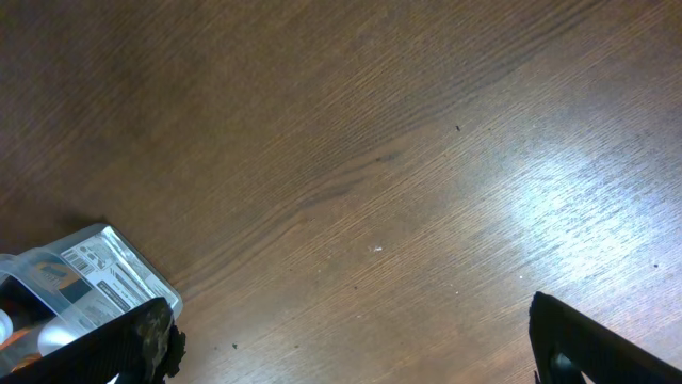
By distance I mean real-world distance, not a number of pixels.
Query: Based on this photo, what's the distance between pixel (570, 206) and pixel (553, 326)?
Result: 263 mm
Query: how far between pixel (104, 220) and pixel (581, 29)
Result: 425 mm
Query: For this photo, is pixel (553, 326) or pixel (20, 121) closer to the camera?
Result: pixel (553, 326)
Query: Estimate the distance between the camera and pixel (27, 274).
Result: 221 mm
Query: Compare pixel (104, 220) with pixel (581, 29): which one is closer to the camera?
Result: pixel (581, 29)
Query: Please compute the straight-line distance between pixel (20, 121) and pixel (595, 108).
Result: 472 mm
